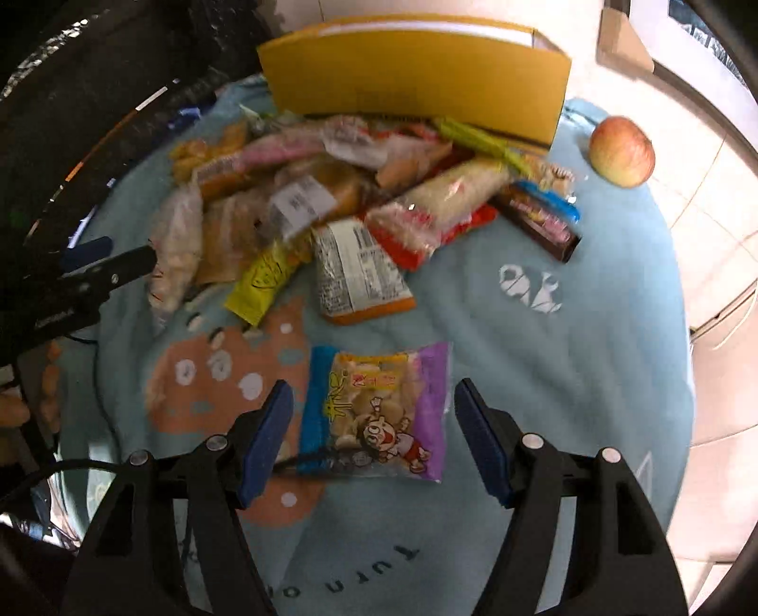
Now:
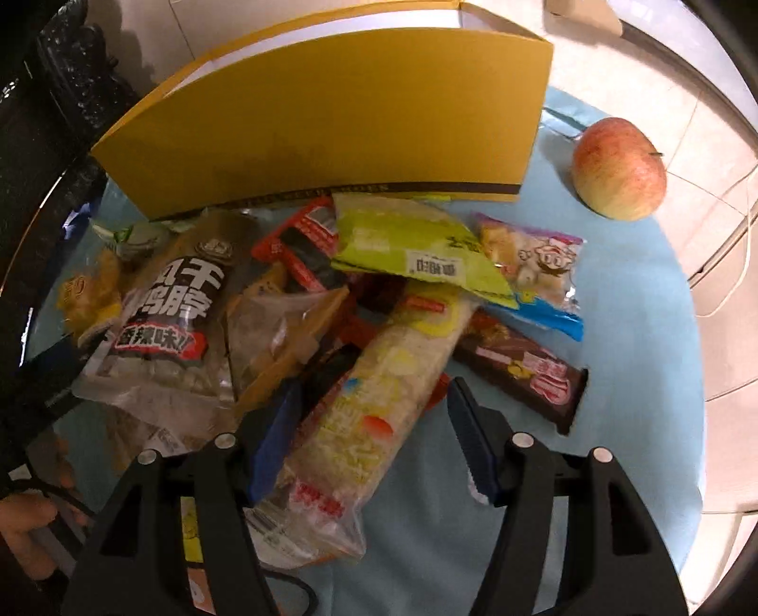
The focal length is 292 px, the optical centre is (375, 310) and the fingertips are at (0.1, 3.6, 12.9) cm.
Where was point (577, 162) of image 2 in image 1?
[591, 141]
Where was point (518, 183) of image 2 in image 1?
[549, 143]
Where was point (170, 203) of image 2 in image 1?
[307, 103]
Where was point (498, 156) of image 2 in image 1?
[536, 121]
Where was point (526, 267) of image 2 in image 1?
[545, 177]
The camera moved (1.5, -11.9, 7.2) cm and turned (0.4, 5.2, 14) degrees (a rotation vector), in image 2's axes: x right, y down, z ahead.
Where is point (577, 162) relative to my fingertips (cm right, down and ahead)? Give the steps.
In image 1: (591, 141)
Lens distortion: too large to triangulate
Depth ≈ 15.2 cm
Right of the camera ≈ 14.5 cm
Down from the camera ≈ -10.6 cm
From the fingertips = (right, down, depth) - fingertips = (14.5, -10.6, 15.2) - (0.1, 3.6, 12.9) = (14.4, -14.2, 2.3) cm
Would closing now pinch that exact spot? no
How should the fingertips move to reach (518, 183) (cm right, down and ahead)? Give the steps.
In image 1: (549, 143)
Lens distortion: too large to triangulate
Depth ≈ 16.2 cm
Right of the camera ≈ 9.4 cm
Down from the camera ≈ -8.3 cm
From the fingertips = (right, down, depth) - fingertips = (9.4, -8.3, 16.2) - (0.1, 3.6, 12.9) = (9.3, -11.9, 3.3) cm
Would closing now pinch that exact spot? no
